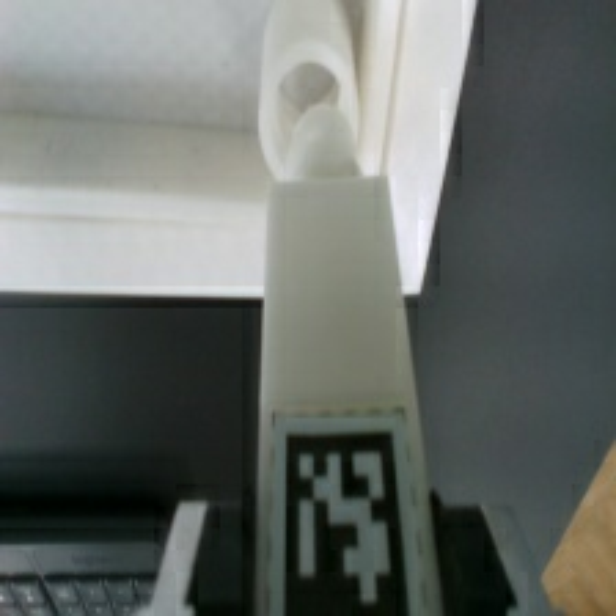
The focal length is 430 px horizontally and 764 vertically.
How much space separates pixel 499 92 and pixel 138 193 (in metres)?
0.139

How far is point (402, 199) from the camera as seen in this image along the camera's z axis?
0.516 feet

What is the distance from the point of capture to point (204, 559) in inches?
3.01

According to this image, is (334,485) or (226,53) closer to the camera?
(334,485)

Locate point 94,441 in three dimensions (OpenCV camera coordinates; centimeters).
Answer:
(-12.8, 4.6, 25.7)

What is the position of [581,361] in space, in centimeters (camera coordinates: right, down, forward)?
(15.0, 1.8, 24.3)

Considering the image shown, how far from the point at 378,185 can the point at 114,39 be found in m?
0.107

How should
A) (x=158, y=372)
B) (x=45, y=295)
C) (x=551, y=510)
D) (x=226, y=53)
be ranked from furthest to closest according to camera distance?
(x=551, y=510) > (x=158, y=372) > (x=45, y=295) > (x=226, y=53)

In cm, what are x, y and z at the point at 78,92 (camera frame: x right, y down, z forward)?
(-8.7, -4.4, 16.2)

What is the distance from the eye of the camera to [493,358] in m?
0.239

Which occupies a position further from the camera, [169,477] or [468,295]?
[169,477]

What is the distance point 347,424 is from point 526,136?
14.1 cm

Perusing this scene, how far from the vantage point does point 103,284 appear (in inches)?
6.58

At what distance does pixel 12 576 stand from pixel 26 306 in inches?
5.20

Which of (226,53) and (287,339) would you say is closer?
(287,339)

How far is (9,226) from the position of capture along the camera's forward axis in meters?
0.155

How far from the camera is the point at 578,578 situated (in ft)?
5.400

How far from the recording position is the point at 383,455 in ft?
0.259

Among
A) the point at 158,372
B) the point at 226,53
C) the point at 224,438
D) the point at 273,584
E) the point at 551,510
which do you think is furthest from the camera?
the point at 551,510

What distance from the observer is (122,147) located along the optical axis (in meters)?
0.161

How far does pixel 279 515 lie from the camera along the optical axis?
75 mm

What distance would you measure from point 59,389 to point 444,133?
0.212 m
